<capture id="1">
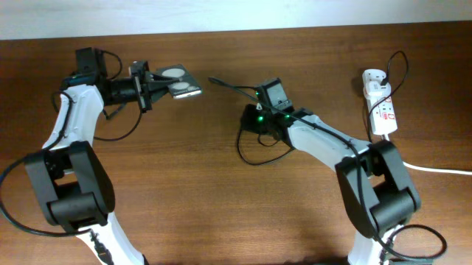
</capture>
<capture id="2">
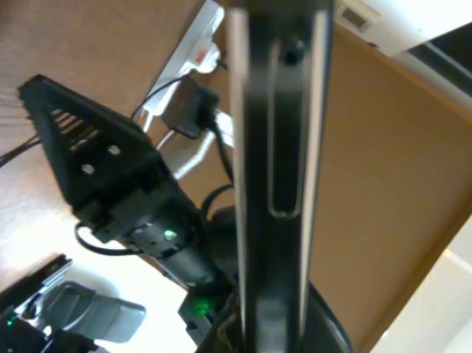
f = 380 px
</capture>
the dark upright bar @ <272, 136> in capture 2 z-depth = 0.051 m.
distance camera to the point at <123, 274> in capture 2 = 2.602 m.
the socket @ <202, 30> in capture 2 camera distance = 0.597 m.
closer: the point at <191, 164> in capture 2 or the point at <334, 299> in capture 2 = The point at <191, 164> in capture 2.
